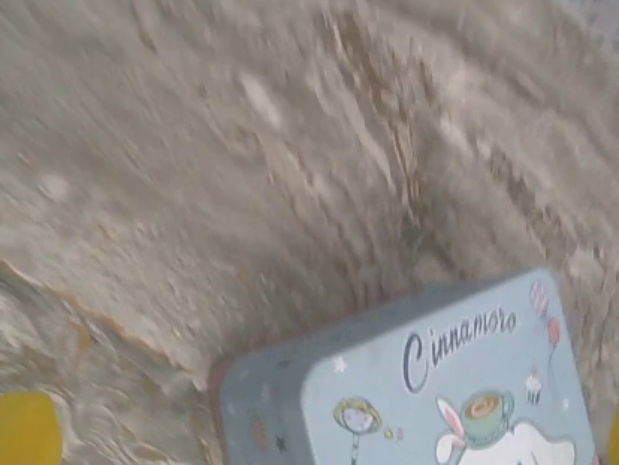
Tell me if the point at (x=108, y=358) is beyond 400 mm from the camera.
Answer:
No.
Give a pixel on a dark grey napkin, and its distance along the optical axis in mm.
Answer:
I can't spot any dark grey napkin.
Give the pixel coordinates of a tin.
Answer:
(x=437, y=444)
